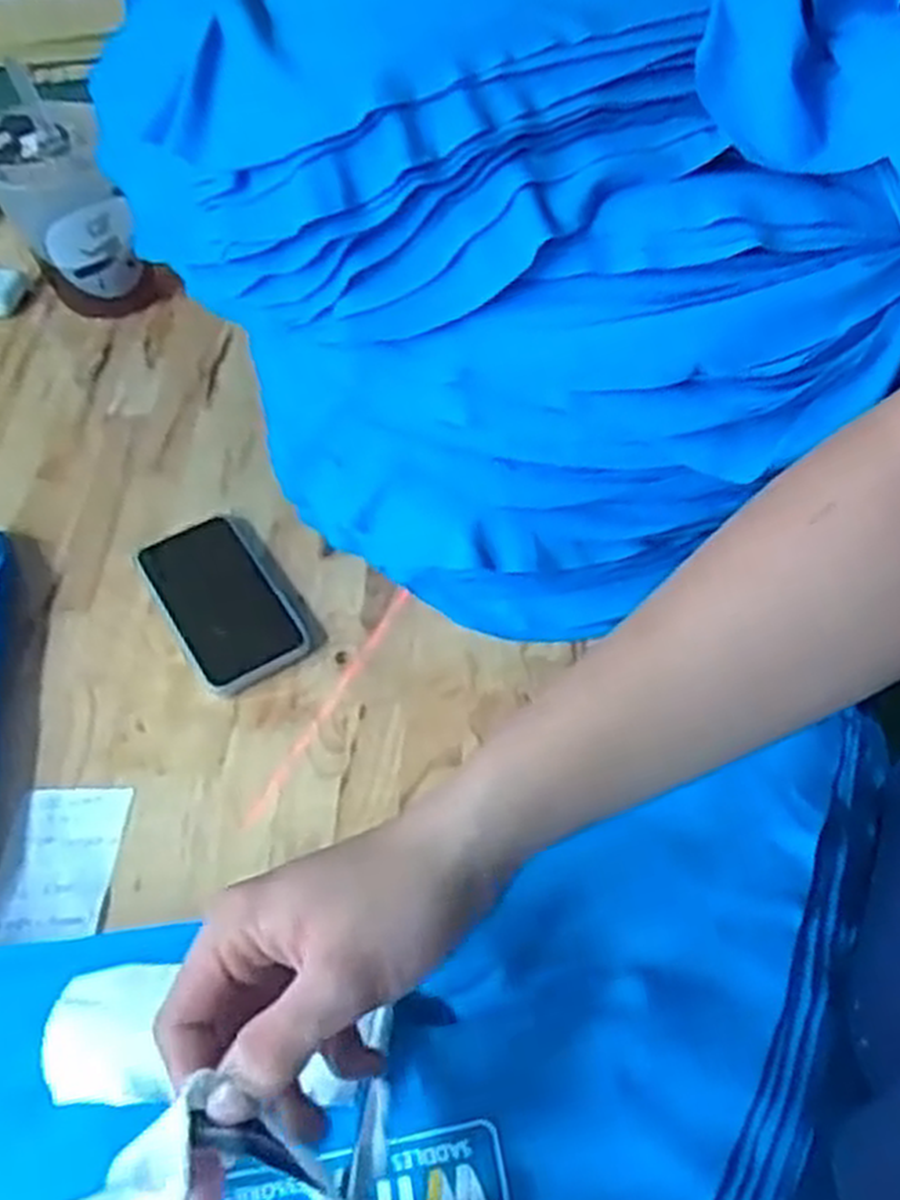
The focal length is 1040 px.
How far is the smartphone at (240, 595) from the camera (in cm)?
70.6
